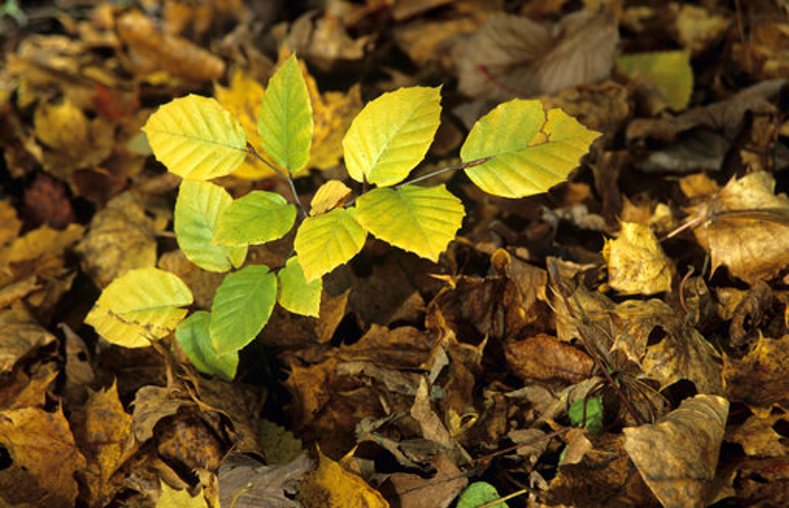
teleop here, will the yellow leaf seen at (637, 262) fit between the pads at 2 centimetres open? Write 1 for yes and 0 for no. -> 0
